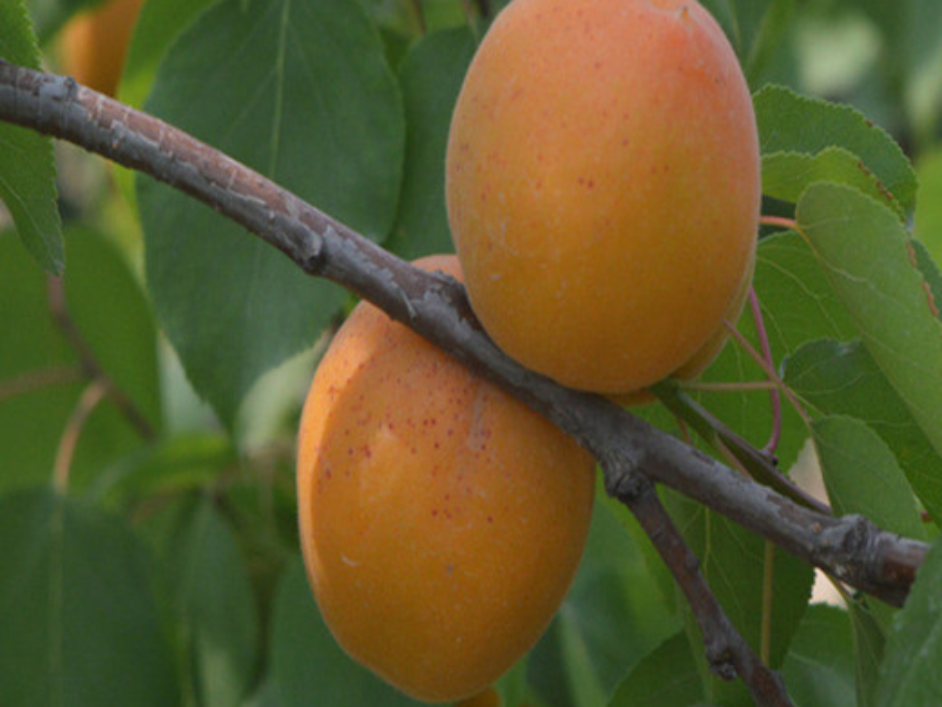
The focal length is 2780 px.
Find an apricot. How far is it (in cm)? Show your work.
Position in the image: (432, 510)
Edges: (374, 307), (482, 687)
Apparent size = sqrt((482 - 374)**2 + (687 - 307)**2) = 395 px
Actual size ~ 4.9 cm
Depth = focal length * actual size / apparent size = 2780 * 4.9 / 395 = 34.5 cm
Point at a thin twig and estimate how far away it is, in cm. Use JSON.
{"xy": [730, 637], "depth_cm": 33.8}
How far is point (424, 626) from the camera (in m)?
0.341
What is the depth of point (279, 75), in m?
0.458
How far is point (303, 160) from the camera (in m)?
0.452
